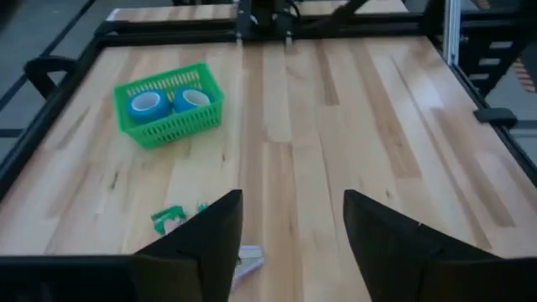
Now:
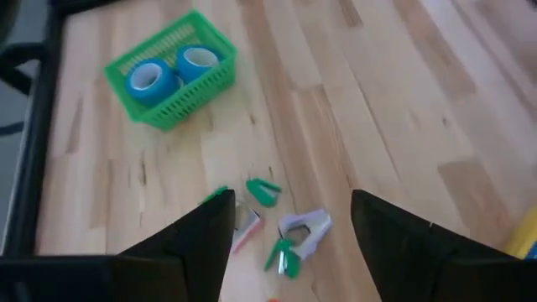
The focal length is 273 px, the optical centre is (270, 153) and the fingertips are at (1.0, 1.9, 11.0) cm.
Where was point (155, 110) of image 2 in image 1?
[143, 127]
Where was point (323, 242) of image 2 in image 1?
[251, 276]
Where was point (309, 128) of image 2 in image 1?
[269, 175]
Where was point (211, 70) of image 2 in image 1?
[200, 108]
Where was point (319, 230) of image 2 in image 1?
[250, 263]
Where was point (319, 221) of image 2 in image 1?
[252, 255]
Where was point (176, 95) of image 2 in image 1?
[164, 120]
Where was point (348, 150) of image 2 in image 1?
[297, 200]
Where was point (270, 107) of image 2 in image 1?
[242, 151]
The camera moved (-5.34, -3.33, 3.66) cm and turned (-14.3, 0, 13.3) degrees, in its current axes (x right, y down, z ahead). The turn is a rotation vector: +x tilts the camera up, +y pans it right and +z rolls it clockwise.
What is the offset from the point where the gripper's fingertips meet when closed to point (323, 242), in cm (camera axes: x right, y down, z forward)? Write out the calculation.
Match in image 1: (251, 276)
Lens distortion: small
With the camera's turn undone = (251, 276) rotated by (14.3, 0, -13.3) degrees = (272, 202)
Parallax in x = 272 - 323 = -51 px
Pixels from centre = 272 - 270 = 2 px
Depth = (focal length · move right - pixels from centre · move ahead) / parallax = (273 · (-5.34) - 2 · 3.66) / (-51) = (-1457.82 - 7.32) / (-51) = -1465.14 / (-51) = 28.7 cm
Right of the camera = (x - centre x) · depth / focal length = (323 - 270) · 28.7 / 273 = 5.6 cm
Down from the camera = (y - centre y) · depth / focal length = (242 - 153) · 28.7 / 273 = 9.4 cm
From the fingertips = (right, down, depth) - fingertips = (5.6, 9.4, 28.7) - (1.0, 1.9, 11.0) = (4.6, 7.5, 17.7) cm
Would the fingertips close on that exact spot? no
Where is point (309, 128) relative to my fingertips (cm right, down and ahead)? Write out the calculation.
Match in image 1: (269, 175)
Lens distortion: small
With the camera's turn undone = (269, 175) rotated by (14.3, 0, -13.3) degrees = (266, 107)
Parallax in x = 266 - 309 = -43 px
Pixels from centre = 266 - 270 = -4 px
Depth = (focal length · move right - pixels from centre · move ahead) / parallax = (273 · (-5.34) - (-4) · 3.66) / (-43) = (-1457.82 - (-14.64)) / (-43) = -1443.18 / (-43) = 33.6 cm
Right of the camera = (x - centre x) · depth / focal length = (309 - 270) · 33.6 / 273 = 4.8 cm
Down from the camera = (y - centre y) · depth / focal length = (128 - 153) · 33.6 / 273 = -3.1 cm
From the fingertips = (right, down, depth) - fingertips = (4.8, -3.1, 33.6) - (1.0, 1.9, 11.0) = (3.8, -5.0, 22.6) cm
Would the fingertips close on that exact spot? no
